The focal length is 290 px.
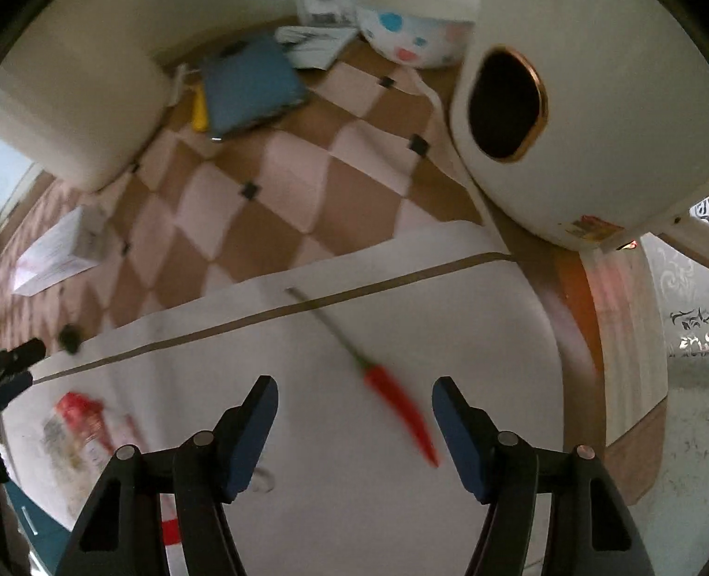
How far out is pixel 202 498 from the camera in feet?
0.14

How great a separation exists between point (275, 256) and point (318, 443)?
0.10 m

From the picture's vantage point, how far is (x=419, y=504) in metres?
0.12

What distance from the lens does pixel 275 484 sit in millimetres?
128

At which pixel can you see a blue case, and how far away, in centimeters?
(249, 91), 17.3 centimeters

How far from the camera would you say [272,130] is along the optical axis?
0.17 meters

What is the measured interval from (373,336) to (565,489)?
0.11 metres

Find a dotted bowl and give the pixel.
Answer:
(416,32)

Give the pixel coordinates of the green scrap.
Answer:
(69, 338)

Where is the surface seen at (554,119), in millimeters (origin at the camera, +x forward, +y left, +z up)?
(76, -76, 66)

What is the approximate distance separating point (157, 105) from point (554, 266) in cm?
35.0

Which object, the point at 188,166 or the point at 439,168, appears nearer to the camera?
the point at 439,168

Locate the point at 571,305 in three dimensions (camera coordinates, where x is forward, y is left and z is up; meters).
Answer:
(0.134, -0.128, -0.008)

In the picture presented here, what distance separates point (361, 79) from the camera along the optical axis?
17.5 centimetres

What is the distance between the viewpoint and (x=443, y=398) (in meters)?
0.09

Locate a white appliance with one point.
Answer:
(589,107)

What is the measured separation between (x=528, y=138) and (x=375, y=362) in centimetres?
12.7

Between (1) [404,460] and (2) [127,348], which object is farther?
(2) [127,348]

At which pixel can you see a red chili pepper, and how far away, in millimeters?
(396, 401), 133 millimeters

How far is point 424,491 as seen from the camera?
0.12 metres

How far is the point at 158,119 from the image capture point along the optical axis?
194 millimetres

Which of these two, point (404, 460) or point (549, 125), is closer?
point (549, 125)
